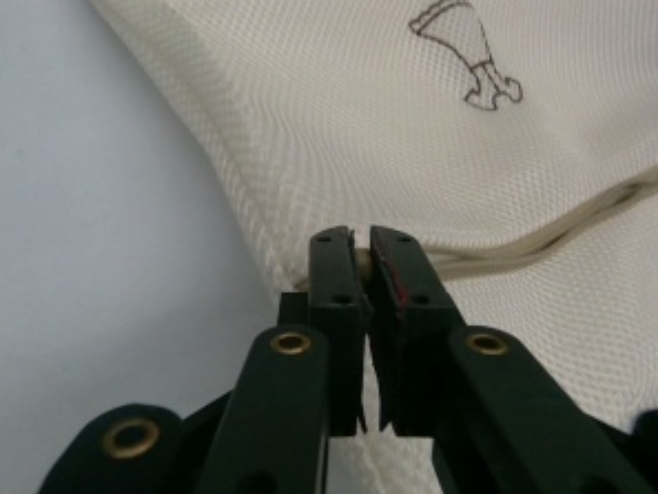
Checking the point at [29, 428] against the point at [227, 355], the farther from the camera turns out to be the point at [227, 355].
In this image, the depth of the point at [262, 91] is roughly 21 cm.
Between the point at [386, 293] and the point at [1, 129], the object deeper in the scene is the point at [1, 129].
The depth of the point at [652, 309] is 21 cm.
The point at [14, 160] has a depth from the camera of 17 cm.
